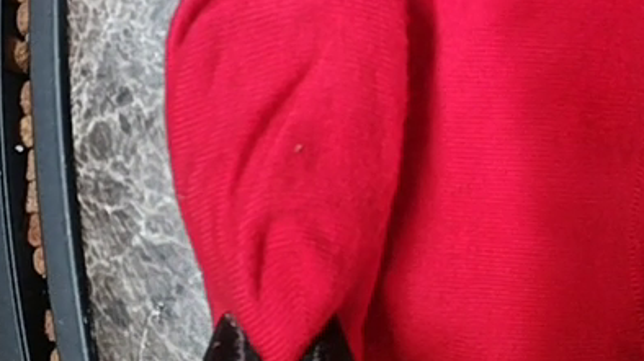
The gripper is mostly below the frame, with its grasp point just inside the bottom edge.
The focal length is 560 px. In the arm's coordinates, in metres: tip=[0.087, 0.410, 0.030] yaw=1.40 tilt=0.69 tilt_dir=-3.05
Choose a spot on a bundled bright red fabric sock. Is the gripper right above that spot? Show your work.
Bundled bright red fabric sock: pixel (465, 155)
Where the gripper would land: (280, 344)
Error right in the picture ≈ 0.027 m
Error up in the picture ≈ 0.029 m
Picture right, in the arm's axes = (cos(yaw), sin(yaw)) = (cos(1.40), sin(1.40)) = (0.170, 0.985)
Picture up, in the arm's axes = (-sin(yaw), cos(yaw)) = (-0.985, 0.170)
Move = error right × picture right + error up × picture up = 0.027 × (0.170, 0.985) + 0.029 × (-0.985, 0.170) = (-0.024, 0.032) m
Target = tip + move = (0.087, 0.410) + (-0.024, 0.032) = (0.063, 0.442) m
Length of the move = √((-0.024)² + 0.032²) = 0.040 m
Lined up (within 0.02 m)? 0.040 ≥ 0.02, so no
